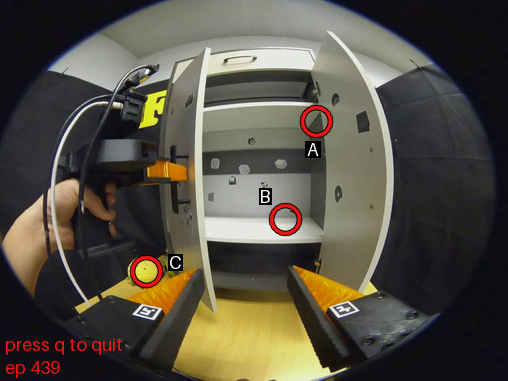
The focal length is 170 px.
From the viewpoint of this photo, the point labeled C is 566mm away.
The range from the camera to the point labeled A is 539mm.
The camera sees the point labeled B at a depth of 672mm.
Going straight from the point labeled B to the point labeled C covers 675mm.
